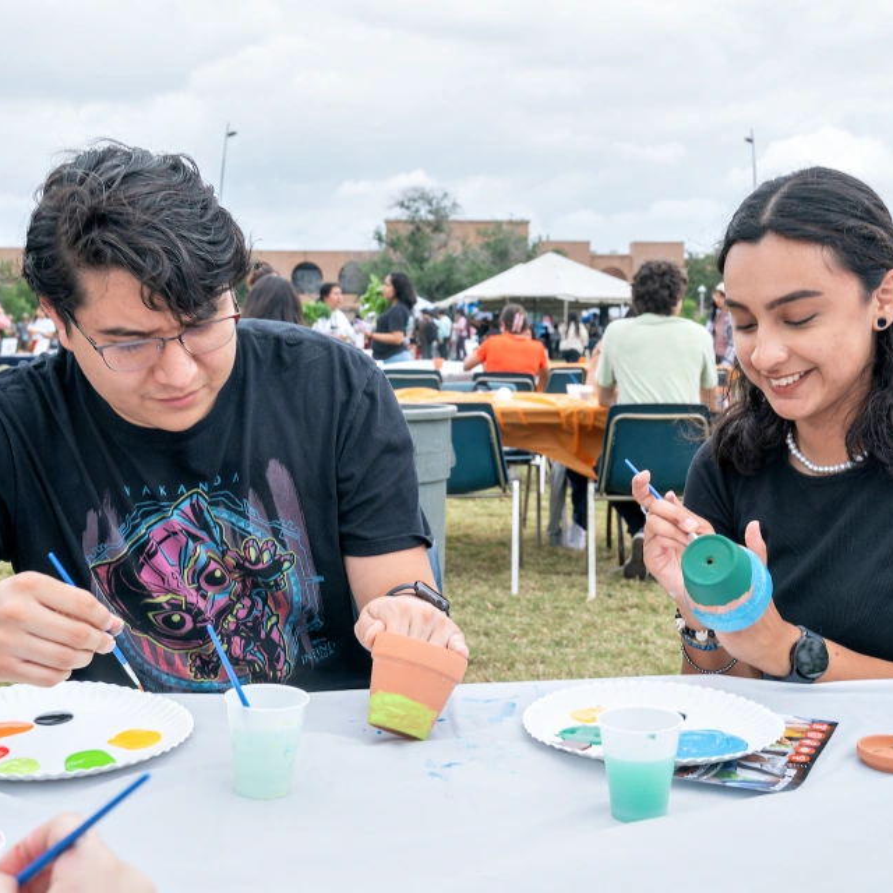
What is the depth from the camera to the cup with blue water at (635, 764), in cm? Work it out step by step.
Opposite edges: (640, 707), (640, 820)
Real size across the line of sight ≈ 11.1 cm
Size in pixels = 820 - 707 = 113 px
Focal length ≈ 1030 px
Depth = focal length * real size / size in pixels = 1030 * 11.1 / 113 = 101.2 cm
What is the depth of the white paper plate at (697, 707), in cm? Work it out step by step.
Opposite edges: (524, 711), (783, 732)
Real size across the line of sight ≈ 32.6 cm
Size in pixels = sqrt((783 - 524)^2 + (732 - 711)^2) = 260 px
Depth = focal length * real size / size in pixels = 1030 * 32.6 / 260 = 129.1 cm
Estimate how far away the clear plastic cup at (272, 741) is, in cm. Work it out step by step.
Opposite edges: (266, 683), (266, 799)
Real size across the line of sight ≈ 12.0 cm
Size in pixels = 799 - 683 = 116 px
Depth = focal length * real size / size in pixels = 1030 * 12.0 / 116 = 106.6 cm
